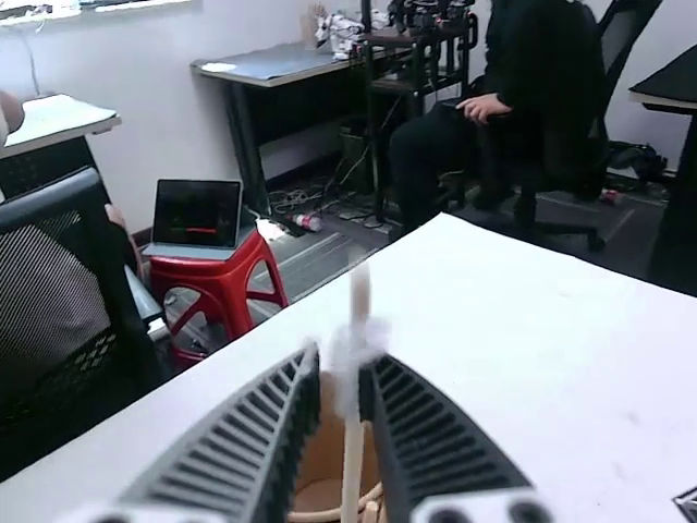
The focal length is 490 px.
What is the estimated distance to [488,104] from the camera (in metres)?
1.508

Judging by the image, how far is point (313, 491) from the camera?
1.320 feet

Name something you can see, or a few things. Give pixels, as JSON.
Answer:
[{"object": "wooden chopstick", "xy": [353, 447]}]

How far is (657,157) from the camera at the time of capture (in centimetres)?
208.0

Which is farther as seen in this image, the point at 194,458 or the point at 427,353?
the point at 427,353

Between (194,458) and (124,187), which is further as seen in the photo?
(124,187)

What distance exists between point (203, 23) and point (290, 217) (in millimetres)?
853

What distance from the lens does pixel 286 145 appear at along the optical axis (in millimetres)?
2314

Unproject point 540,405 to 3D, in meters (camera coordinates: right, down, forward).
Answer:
(0.187, 0.139, 0.462)

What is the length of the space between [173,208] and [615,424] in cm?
109.1

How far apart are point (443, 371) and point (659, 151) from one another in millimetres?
2120

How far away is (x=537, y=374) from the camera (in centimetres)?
49.0

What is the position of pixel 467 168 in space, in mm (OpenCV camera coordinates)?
(443, -305, 1709)

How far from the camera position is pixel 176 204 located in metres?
1.257

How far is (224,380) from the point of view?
1.642 ft

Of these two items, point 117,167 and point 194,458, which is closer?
point 194,458

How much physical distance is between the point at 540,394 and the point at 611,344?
108 millimetres

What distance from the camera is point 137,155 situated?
6.577 feet
